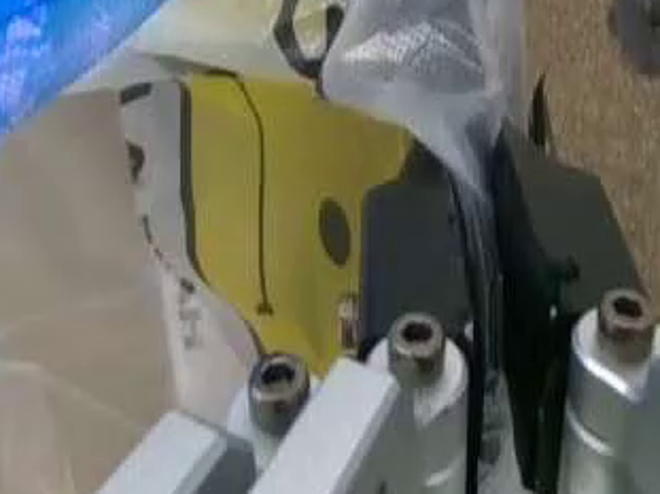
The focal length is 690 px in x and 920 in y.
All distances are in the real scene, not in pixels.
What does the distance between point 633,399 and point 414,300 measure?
0.030 meters

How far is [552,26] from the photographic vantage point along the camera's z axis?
37.7 centimetres

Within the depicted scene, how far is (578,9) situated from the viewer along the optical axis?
0.370 meters

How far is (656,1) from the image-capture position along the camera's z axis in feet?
1.147

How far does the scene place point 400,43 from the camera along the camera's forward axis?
0.377ft

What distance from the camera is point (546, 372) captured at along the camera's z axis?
0.304ft

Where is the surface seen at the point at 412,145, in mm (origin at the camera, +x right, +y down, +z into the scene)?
(14, -13, 115)

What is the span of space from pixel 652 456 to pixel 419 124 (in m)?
0.053

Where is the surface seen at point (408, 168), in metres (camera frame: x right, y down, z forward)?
(0.013, -0.010, 0.115)

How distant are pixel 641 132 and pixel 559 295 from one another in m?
0.294

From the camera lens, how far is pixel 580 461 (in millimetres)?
91

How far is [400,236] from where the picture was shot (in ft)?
0.340

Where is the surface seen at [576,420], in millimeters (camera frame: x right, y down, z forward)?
(32, 17, 89)

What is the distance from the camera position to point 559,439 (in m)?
0.097

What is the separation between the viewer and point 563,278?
0.092 meters
